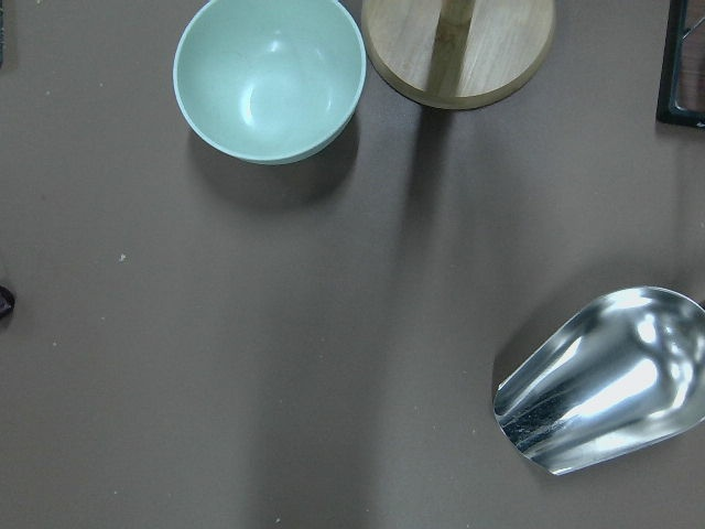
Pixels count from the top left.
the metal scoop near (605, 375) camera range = 34.0cm
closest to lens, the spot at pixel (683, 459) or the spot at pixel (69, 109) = the spot at pixel (683, 459)
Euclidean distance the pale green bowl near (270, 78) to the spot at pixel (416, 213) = 15.6cm
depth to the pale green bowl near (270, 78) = 39.8cm
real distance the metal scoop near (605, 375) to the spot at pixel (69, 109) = 45.5cm
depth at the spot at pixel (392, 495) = 35.9cm
